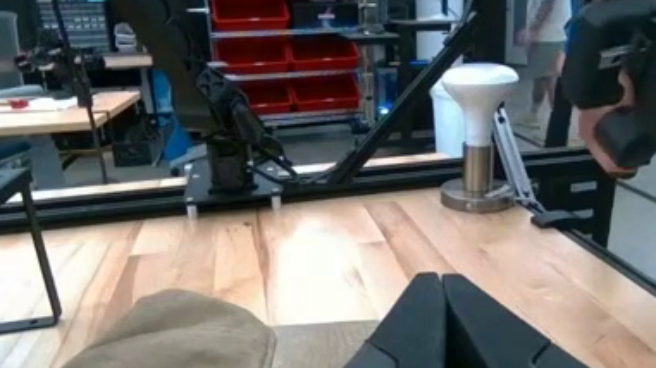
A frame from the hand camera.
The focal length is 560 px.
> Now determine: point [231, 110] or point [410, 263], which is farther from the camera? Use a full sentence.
Of point [231, 110] and point [410, 263], the more distant from the viewpoint is point [231, 110].
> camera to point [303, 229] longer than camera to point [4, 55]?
No.
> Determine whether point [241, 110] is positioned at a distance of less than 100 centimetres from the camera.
Yes.
